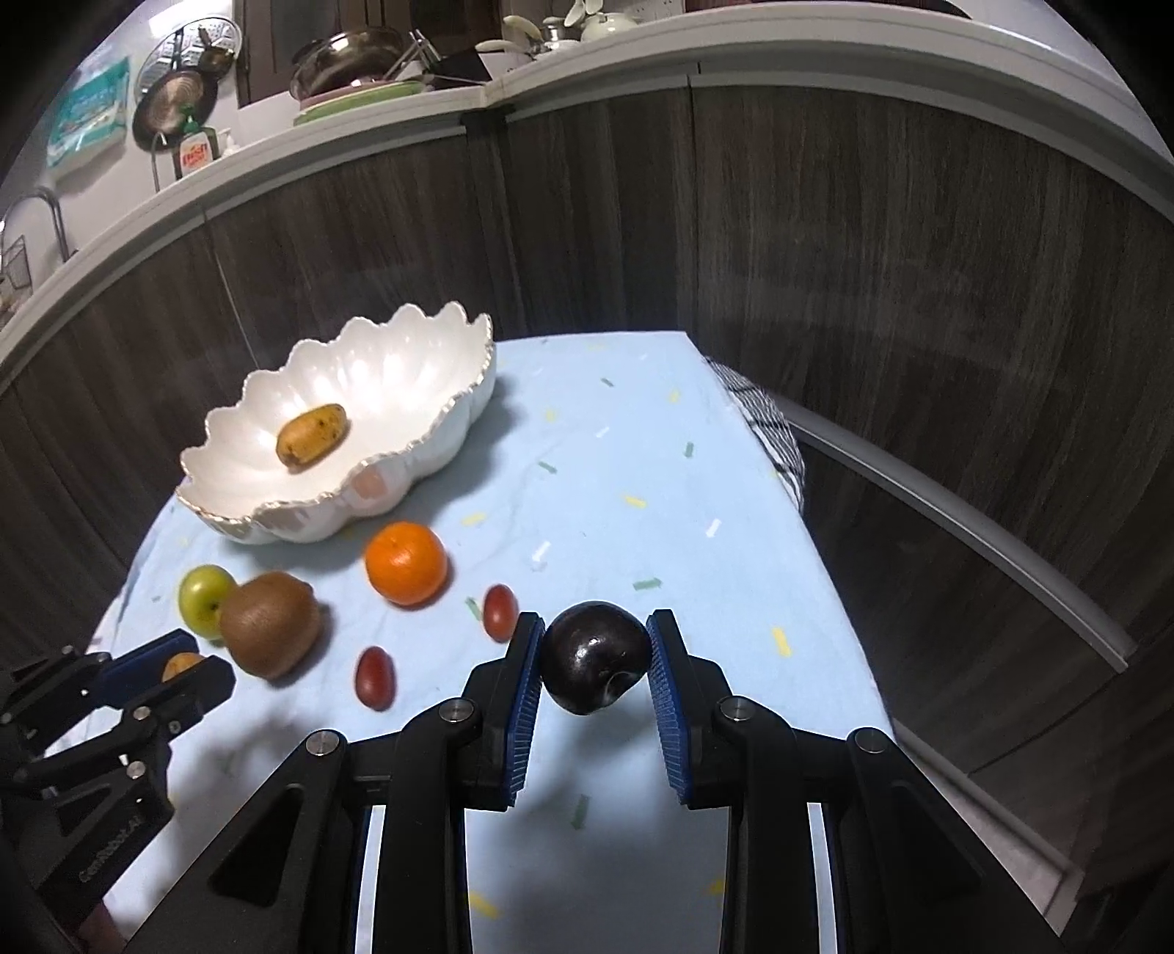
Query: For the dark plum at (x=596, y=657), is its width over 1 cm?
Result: Yes
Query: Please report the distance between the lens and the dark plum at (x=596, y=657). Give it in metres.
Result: The distance between the lens and the dark plum at (x=596, y=657) is 0.101 m.
